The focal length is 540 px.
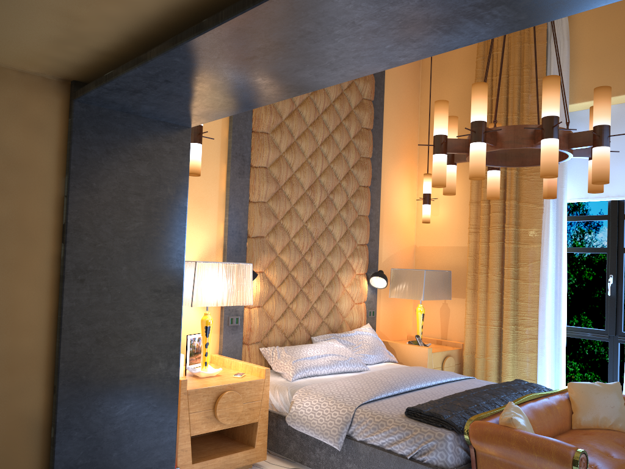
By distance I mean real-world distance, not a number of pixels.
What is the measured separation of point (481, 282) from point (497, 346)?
0.63 meters

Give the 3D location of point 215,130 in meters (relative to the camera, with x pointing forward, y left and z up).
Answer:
(4.31, 0.78, 0.92)

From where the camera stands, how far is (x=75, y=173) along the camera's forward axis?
7.72 ft

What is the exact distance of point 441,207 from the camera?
5928 mm

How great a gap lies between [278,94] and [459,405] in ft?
7.44

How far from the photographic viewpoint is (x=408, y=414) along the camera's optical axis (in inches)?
130

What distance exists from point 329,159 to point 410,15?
12.0 feet

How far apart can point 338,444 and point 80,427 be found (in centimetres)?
164

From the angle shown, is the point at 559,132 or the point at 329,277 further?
the point at 329,277

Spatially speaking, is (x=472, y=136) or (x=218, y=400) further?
(x=218, y=400)

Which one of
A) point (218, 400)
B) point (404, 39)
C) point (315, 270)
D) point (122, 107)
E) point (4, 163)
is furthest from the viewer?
point (315, 270)

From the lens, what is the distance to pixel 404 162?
6.02 metres

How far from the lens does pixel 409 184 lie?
609cm

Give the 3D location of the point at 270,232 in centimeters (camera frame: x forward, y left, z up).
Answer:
(461, 36, 11)

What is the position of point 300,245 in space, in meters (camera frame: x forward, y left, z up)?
(4.83, 0.11, 0.00)

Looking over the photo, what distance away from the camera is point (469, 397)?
3546mm

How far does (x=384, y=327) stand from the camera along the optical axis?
5.79 meters

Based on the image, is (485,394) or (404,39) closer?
(404,39)

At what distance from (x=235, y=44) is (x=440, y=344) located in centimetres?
468

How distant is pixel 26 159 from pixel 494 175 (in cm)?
290

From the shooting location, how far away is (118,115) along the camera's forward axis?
2.48 m

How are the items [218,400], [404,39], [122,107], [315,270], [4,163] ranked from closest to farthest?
[404,39] < [4,163] < [122,107] < [218,400] < [315,270]

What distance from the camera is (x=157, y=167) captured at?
262 centimetres
